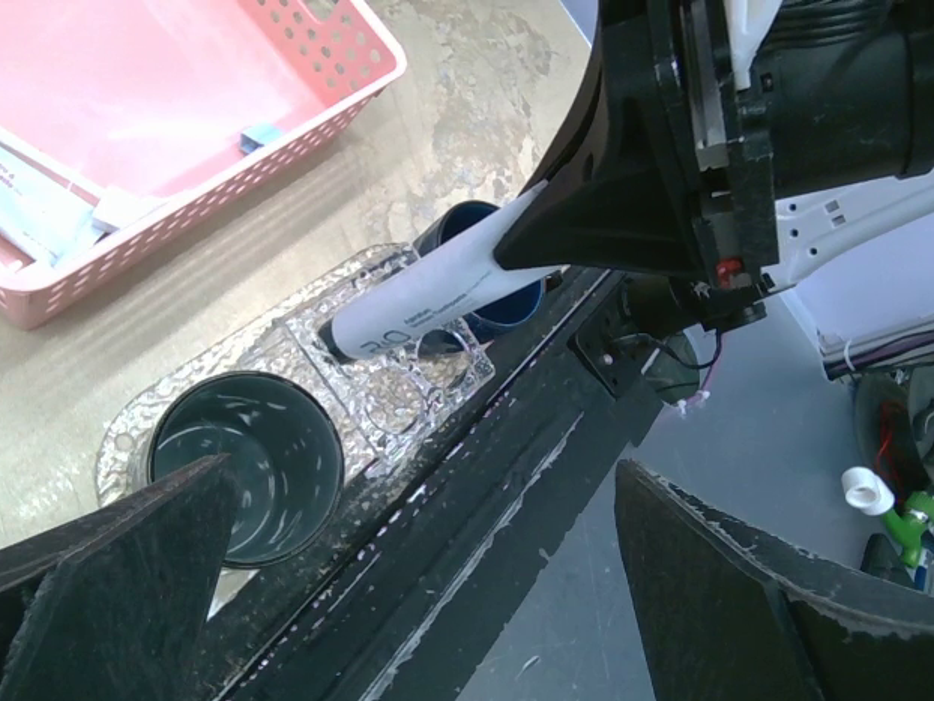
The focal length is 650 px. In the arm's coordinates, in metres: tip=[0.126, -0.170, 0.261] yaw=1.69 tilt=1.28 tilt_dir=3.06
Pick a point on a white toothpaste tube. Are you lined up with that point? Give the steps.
White toothpaste tube: at (29, 209)
Spot straight below the gripper: (181, 556)
Offset right in the image ≈ -0.108 m
Offset up in the image ≈ 0.169 m
Image right, in the arm's axes = (cos(yaw), sin(yaw)) = (cos(1.69), sin(1.69)) = (-0.119, 0.993)
Image up, in the arm's axes = (-sin(yaw), cos(yaw)) = (-0.993, -0.119)
Move = offset right × image right + offset up × image up = -0.108 × (-0.119, 0.993) + 0.169 × (-0.993, -0.119) = (-0.155, -0.127) m
New position = tip + move = (0.126, -0.170) + (-0.155, -0.127) = (-0.029, -0.297) m
Length of the move = √((-0.155)² + (-0.127)²) = 0.200 m
Lined up (within 0.02 m)? 0.200 ≥ 0.02, so no
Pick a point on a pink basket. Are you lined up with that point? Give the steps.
Pink basket: at (317, 63)
Spot straight below the gripper: (181, 556)
Offset right in the image ≈ 0.034 m
Offset up in the image ≈ 0.343 m
Image right, in the arm's axes = (cos(yaw), sin(yaw)) = (cos(1.69), sin(1.69)) = (-0.119, 0.993)
Image up, in the arm's axes = (-sin(yaw), cos(yaw)) = (-0.993, -0.119)
Move = offset right × image right + offset up × image up = 0.034 × (-0.119, 0.993) + 0.343 × (-0.993, -0.119) = (-0.345, -0.007) m
New position = tip + move = (0.126, -0.170) + (-0.345, -0.007) = (-0.219, -0.177) m
Length of the move = √((-0.345)² + (-0.007)²) = 0.345 m
Lined up (within 0.02 m)? 0.345 ≥ 0.02, so no
